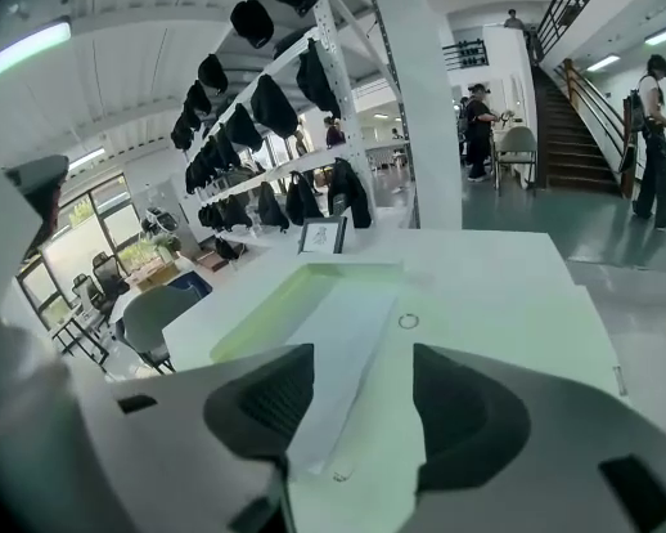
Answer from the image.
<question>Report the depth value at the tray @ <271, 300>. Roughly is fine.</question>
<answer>approximately 35 cm</answer>
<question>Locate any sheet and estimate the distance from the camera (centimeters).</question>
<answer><336, 352>, 26 cm</answer>
